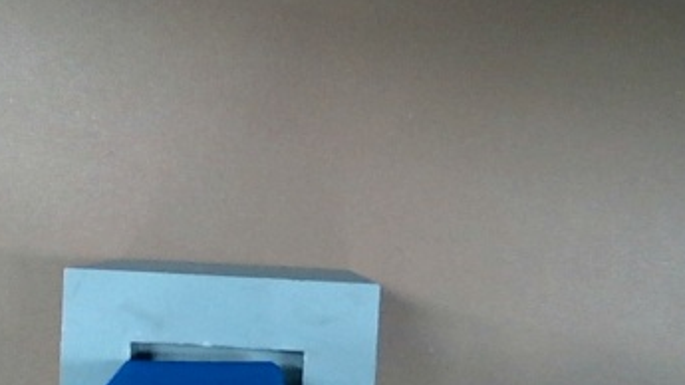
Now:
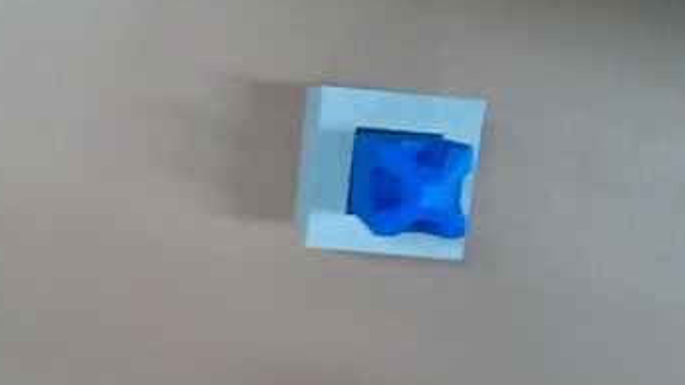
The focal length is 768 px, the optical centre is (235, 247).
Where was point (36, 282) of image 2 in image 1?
out of view
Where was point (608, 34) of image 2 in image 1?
[600, 141]
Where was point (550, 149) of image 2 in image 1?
[531, 338]
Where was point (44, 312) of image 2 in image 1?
out of view
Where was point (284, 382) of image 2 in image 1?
out of view
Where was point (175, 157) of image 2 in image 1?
out of view
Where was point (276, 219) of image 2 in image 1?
out of view
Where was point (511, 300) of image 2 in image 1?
out of view
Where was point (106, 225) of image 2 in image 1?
out of view
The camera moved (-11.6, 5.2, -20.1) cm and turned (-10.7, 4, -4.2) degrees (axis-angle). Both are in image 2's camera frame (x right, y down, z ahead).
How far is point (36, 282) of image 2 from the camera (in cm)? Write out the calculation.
Same point in image 1: out of view, so can't triangulate
Depth by eye ≈ 51.1 cm
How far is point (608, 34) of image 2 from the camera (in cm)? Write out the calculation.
Same point in image 1: (600, 141)
Lens distortion: small
Corrected for the turn = (600, 141) rotated by (10.7, -4, 4.2) degrees = (561, 21)
Parallax in x = 561 - 608 = -47 px
Pixels from centre = 561 - 235 = 326 px
Depth = (focal length * move right - pixels from centre * move ahead) / parallax = (768 * (-11.6) - 326 * (-20.1)) / (-47) = (-8908.8 - (-6552.6)) / (-47) = -2356.2 / (-47) = 50.1 cm
